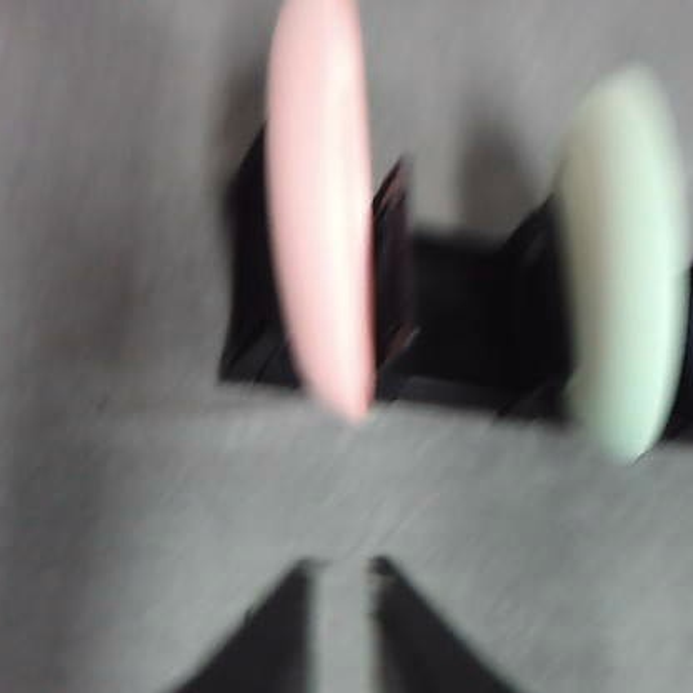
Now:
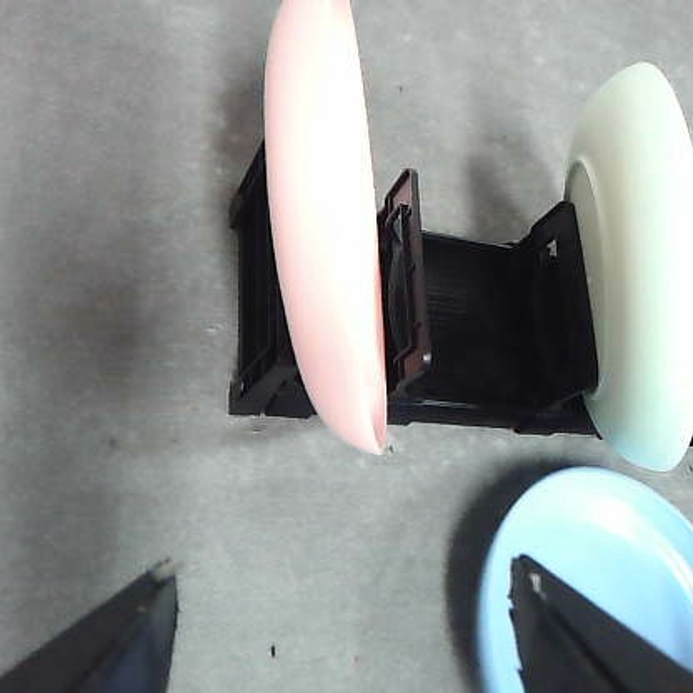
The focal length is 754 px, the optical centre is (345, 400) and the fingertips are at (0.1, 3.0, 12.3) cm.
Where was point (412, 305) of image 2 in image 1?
[401, 286]
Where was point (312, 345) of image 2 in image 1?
[302, 317]
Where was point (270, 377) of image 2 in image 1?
[260, 346]
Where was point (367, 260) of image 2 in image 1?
[360, 240]
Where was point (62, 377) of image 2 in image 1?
[56, 336]
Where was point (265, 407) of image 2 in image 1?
[255, 375]
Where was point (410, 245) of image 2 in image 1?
[402, 229]
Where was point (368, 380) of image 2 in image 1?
[356, 353]
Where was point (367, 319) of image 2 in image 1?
[356, 295]
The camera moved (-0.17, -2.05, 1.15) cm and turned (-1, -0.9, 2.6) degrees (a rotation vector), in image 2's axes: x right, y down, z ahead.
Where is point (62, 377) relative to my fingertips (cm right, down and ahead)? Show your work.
Same point in image 1: (56, 336)
Lens distortion: small
With the camera's turn undone = (56, 336) rotated by (1, 0.9, -2.6) degrees = (66, 336)
Parallax in y = 336 − 377 = -41 px
Pixels from centre = 336 − 400 = -64 px
Depth = (focal length × move down − pixels from centre × move ahead) / parallax = (754 × (-2.05) − (-64) × 1.15) / (-41) = (-1545.7 − (-73.6)) / (-41) = -1472.1 / (-41) = 35.9 cm
Right of the camera = (x − centre x) × depth / focal length = (62 − 345) × 35.9 / 754 = -13.5 cm
Down from the camera = (y − centre y) × depth / focal length = (377 − 400) × 35.9 / 754 = -1.1 cm
Offset = (right, down, depth) − fingertips = (-13.5, -1.1, 35.9) − (0.1, 3.0, 12.3) = (-13.6, -4.1, 23.6) cm
Is that point where the fingertips would close? no
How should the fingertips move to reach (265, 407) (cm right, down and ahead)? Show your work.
Same point in image 1: (255, 375)
Lens distortion: small
With the camera's turn undone = (255, 375) rotated by (1, 0.9, -2.6) degrees = (266, 366)
Parallax in y = 366 − 407 = -41 px
Pixels from centre = 366 − 400 = -34 px
Depth = (focal length × move down − pixels from centre × move ahead) / parallax = (754 × (-2.05) − (-34) × 1.15) / (-41) = (-1545.7 − (-39.1)) / (-41) = -1506.6 / (-41) = 36.7 cm
Right of the camera = (x − centre x) × depth / focal length = (265 − 345) × 36.7 / 754 = -3.9 cm
Down from the camera = (y − centre y) × depth / focal length = (407 − 400) × 36.7 / 754 = 0.3 cm
Offset = (right, down, depth) − fingertips = (-3.9, 0.3, 36.7) − (0.1, 3.0, 12.3) = (-4.0, -2.7, 24.4) cm
Is that point where the fingertips would close? no
